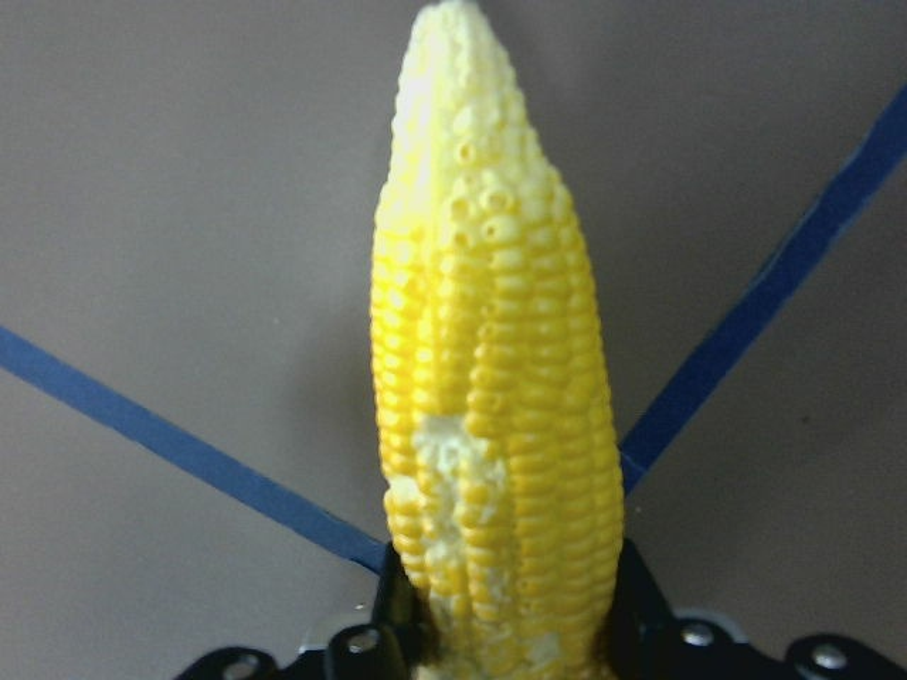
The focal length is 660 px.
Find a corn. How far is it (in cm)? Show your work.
Pixel: (505, 503)
Opposite edges: (374, 353), (599, 331)
Size in pixels = √((599 − 374)² + (353 − 331)²) = 226 px
Actual size ≈ 4.0 cm
Distance = focal length × actual size ÷ size in pixels = 660 × 4.0 ÷ 226 = 11.7 cm
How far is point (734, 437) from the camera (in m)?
0.161
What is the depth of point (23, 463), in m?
0.169
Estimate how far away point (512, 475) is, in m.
0.114
